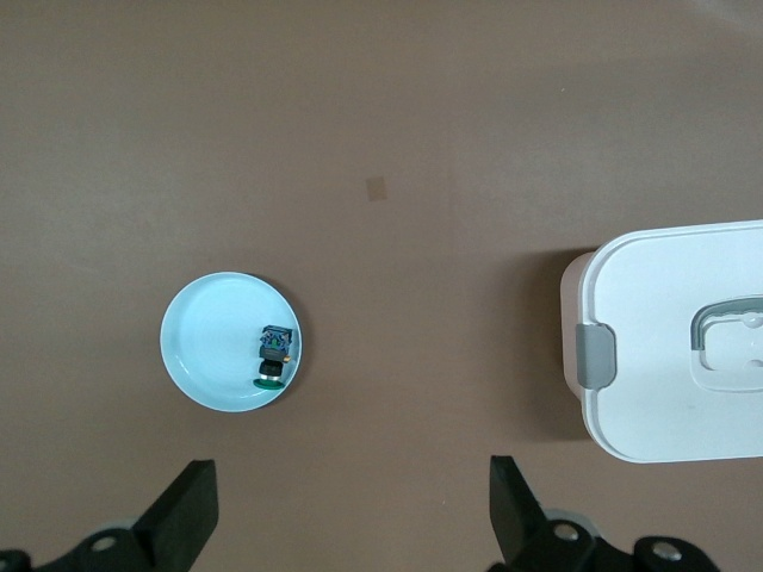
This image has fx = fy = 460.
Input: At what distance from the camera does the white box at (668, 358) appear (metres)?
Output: 0.454 m
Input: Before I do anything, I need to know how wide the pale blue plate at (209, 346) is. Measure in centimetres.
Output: 18.6 cm
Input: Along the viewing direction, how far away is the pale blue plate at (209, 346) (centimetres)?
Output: 61.3 cm
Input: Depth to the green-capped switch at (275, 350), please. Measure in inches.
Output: 23.0 in
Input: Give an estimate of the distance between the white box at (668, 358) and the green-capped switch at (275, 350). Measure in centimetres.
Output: 43.9 cm
